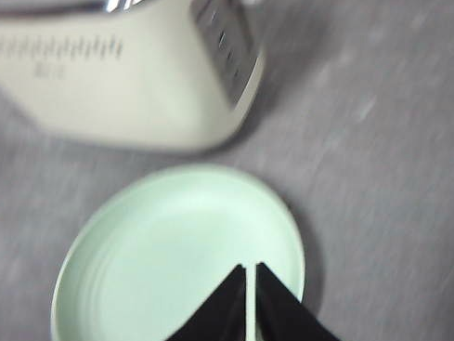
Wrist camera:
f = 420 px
Query: Teleop check — nudging the hand 110 millimetres forward, would it still be short of the plate at (167, 260)? Answer yes or no.
Result: Yes
Query: So is the plate at (167, 260) left of the fingers, or right of them?
Result: Left
